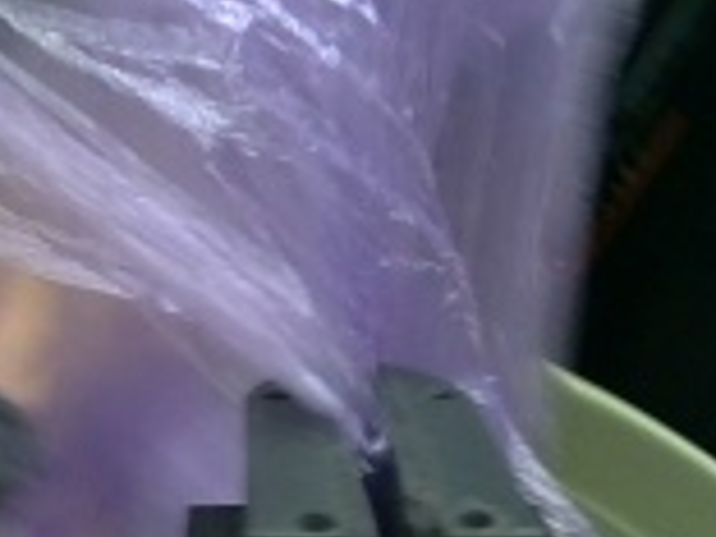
how much farther the spot at pixel (x=654, y=130) is than the spot at pixel (x=378, y=323) (centimeters): 203
farthest of the spot at pixel (x=598, y=328) and the spot at pixel (x=374, y=383): spot at pixel (x=598, y=328)
range to the spot at pixel (x=649, y=107) (centimeters): 214
Euclidean distance the spot at pixel (x=374, y=383) to the spot at pixel (x=654, y=130) (centimeters): 214
distance from camera to the spot at pixel (x=433, y=305) (centimeters): 11
